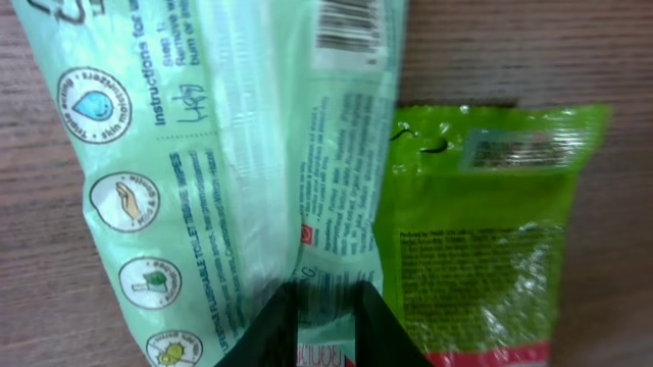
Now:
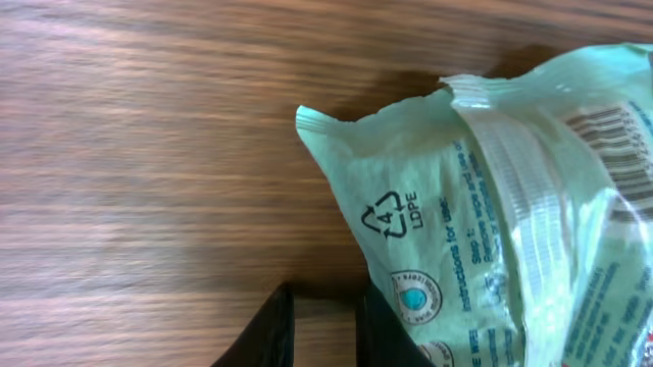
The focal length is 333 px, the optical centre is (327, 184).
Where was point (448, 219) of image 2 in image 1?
moved
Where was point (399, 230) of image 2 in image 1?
moved
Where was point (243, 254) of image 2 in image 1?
out of view
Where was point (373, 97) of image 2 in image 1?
out of view
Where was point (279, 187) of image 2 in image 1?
out of view
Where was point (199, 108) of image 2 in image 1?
out of view
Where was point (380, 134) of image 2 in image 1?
out of view
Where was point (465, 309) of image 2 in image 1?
moved
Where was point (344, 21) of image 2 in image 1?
out of view
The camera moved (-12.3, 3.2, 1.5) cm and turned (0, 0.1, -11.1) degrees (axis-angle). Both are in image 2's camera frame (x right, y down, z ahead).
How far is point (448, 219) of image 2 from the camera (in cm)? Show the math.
In image 1: it moved, so can't triangulate
Depth by eye ≈ 7.2 cm
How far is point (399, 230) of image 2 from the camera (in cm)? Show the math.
In image 1: it moved, so can't triangulate
Depth by eye ≈ 7.4 cm
